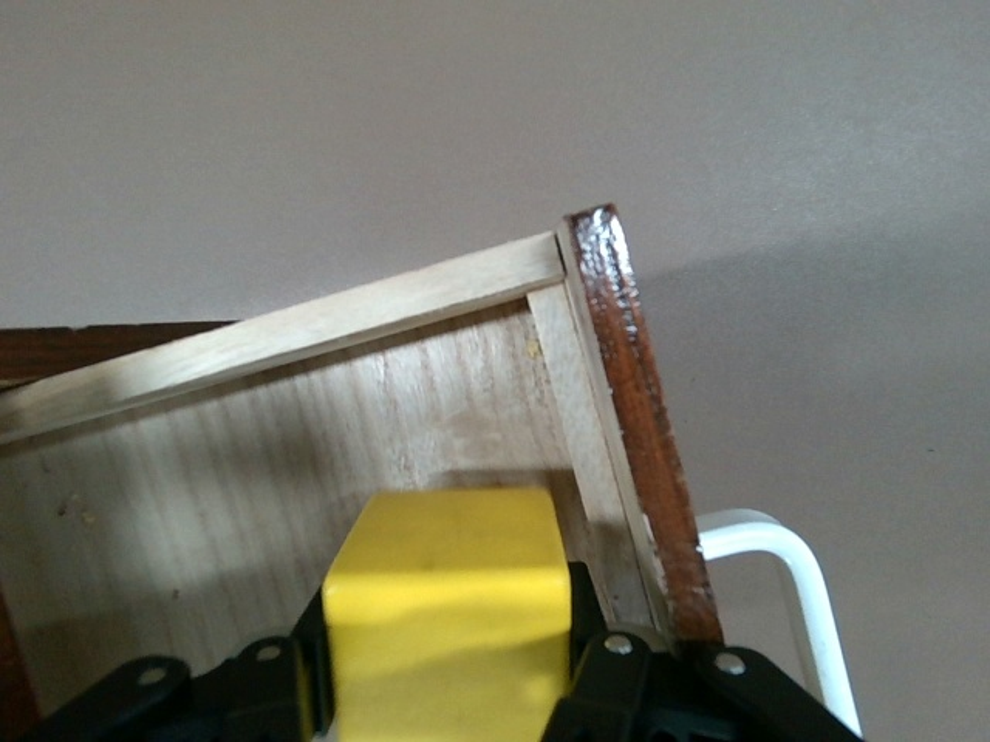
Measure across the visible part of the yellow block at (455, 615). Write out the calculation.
Physical size ≈ 4.7 cm
Edges: (327, 615), (570, 615)
Size in the image = 570 − 327 = 243 px
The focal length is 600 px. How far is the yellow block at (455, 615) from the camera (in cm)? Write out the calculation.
Distance from the camera = focal length × physical size ÷ size in the image = 600 × 4.7 ÷ 243 = 11.6 cm
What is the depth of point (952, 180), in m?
0.265
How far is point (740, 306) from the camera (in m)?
0.281
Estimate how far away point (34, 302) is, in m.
0.319
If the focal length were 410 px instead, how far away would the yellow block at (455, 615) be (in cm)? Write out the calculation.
Distance from the camera = focal length × physical size ÷ size in the image = 410 × 4.7 ÷ 243 = 7.9 cm
